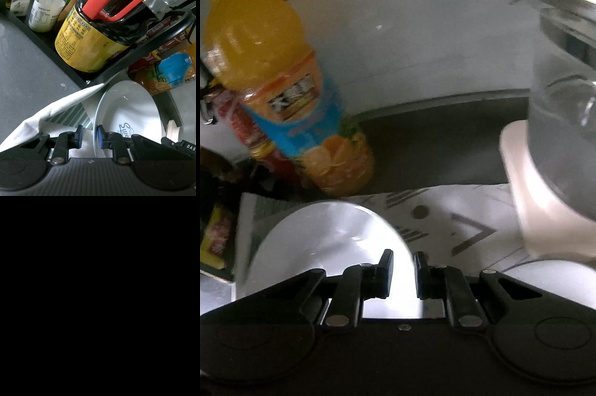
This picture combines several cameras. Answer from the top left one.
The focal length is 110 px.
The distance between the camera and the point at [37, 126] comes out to 11.7 centimetres.
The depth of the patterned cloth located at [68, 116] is 15.5 centimetres.
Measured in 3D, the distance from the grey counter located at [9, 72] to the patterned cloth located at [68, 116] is 11.2 centimetres.
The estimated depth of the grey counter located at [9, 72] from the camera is 12.3 centimetres.
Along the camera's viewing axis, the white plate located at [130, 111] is 23.2 centimetres out.
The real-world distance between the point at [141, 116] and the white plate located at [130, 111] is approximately 3.9 centimetres.
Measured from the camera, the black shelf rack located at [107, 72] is 13.5 centimetres away.
